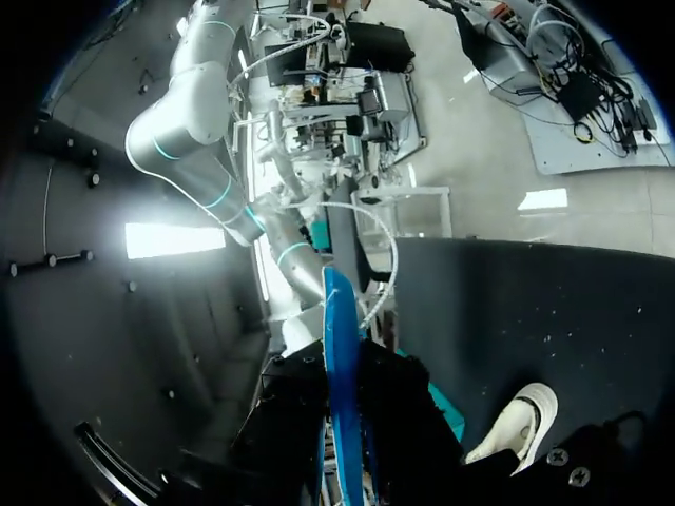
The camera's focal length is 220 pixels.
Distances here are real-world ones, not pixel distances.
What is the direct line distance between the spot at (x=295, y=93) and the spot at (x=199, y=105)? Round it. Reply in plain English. 4.2 m or so.
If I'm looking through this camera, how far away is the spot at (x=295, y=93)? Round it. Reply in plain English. Somewhere near 3.2 m.
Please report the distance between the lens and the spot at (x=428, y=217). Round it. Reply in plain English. It's 1.7 m away.
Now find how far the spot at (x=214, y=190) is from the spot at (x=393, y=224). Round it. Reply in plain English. About 2.2 m.
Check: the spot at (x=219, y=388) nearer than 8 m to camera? yep
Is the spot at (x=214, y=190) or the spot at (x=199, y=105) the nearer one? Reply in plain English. Going with the spot at (x=199, y=105).
